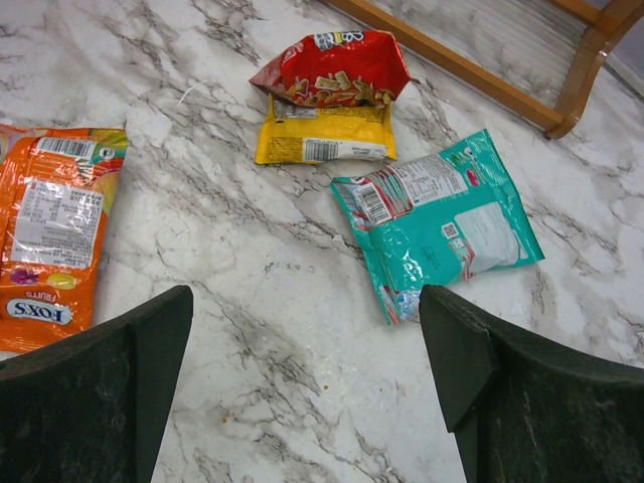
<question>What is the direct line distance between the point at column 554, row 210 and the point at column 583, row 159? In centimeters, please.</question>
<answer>They're about 7.7 centimeters apart.</answer>
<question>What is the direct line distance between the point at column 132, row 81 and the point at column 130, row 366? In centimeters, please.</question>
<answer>They're about 33.9 centimeters apart.</answer>
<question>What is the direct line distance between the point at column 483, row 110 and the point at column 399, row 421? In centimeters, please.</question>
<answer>They're about 32.1 centimeters apart.</answer>
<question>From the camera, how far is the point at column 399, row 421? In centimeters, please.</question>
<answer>Looks like 31.9 centimeters.</answer>
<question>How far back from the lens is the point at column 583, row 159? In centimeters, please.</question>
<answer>Estimated at 42.4 centimeters.</answer>
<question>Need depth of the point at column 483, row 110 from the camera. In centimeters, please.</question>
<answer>Close to 41.8 centimeters.</answer>
